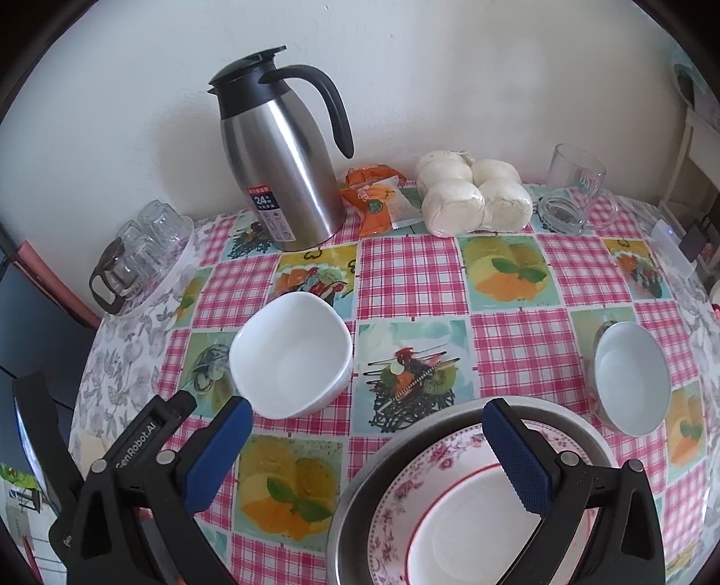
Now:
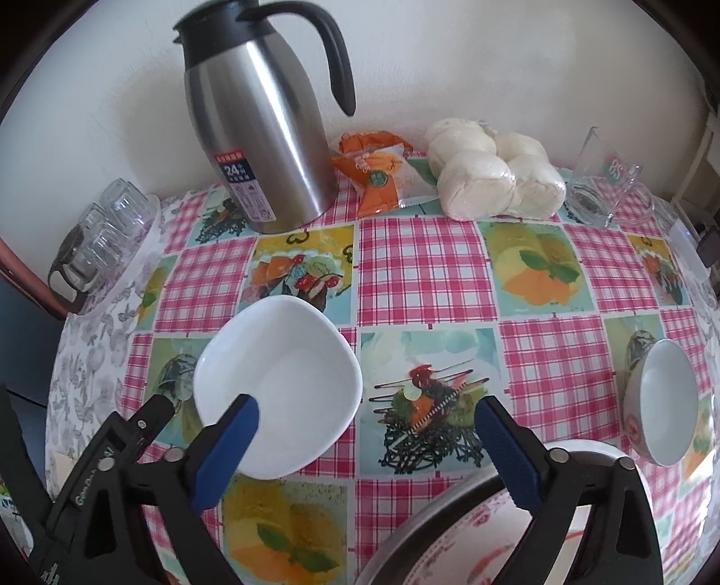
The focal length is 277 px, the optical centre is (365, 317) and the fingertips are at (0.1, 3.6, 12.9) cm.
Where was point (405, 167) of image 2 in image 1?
[397, 195]
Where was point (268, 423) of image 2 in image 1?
[284, 394]
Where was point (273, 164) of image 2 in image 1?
[292, 196]
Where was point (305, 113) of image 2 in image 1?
[317, 155]
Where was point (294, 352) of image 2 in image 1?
[306, 336]
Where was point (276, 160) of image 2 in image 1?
[295, 193]
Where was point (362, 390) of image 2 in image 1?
[357, 366]
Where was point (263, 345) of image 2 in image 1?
[283, 331]
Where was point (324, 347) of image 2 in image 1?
[329, 332]
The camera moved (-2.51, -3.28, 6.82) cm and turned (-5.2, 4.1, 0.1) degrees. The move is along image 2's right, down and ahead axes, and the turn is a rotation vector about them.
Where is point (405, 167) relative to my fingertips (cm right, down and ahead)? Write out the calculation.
In image 1: (397, 195)
Lens distortion: too large to triangulate
Depth by eye ≈ 26.7 cm
Right of the camera ≈ 4.4 cm
Down from the camera ≈ -16.3 cm
Offset = (right, down, depth) - fingertips = (4.4, -16.3, 26.7) - (0.1, 3.6, 12.9) = (4.3, -19.9, 13.8) cm
If I closed now, would that point be between the fingertips? no
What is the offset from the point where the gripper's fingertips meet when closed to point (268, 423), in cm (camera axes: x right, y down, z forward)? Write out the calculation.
In image 1: (284, 394)
Lens distortion: too large to triangulate
Depth by eye ≈ 21.1 cm
Right of the camera ≈ -8.1 cm
Down from the camera ≈ 8.9 cm
Offset = (right, down, depth) - fingertips = (-8.1, 8.9, 21.1) - (0.1, 3.6, 12.9) = (-8.2, 5.3, 8.2) cm
If I closed now, would that point be between the fingertips? no
